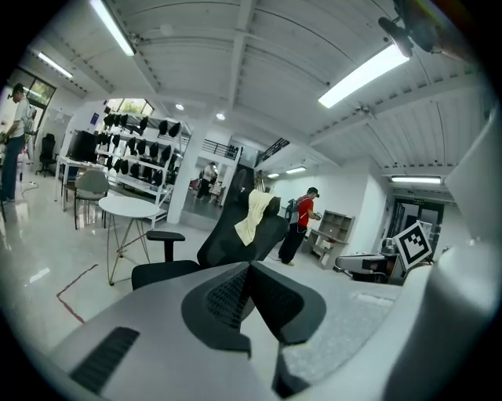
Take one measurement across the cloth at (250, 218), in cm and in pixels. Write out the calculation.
Real size: about 36.9 cm
Edges: (240, 239), (263, 193)
Size in pixels = sqrt((263 - 240)^2 + (239 - 193)^2) = 51 px
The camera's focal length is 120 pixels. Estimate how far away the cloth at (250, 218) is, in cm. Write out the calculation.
Depth = focal length * real size / size in pixels = 120 * 36.9 / 51 = 86.8 cm
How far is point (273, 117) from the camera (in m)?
2.293
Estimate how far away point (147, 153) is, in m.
1.771
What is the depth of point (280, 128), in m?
2.364
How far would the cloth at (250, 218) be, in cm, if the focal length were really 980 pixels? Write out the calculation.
Depth = focal length * real size / size in pixels = 980 * 36.9 / 51 = 709.1 cm
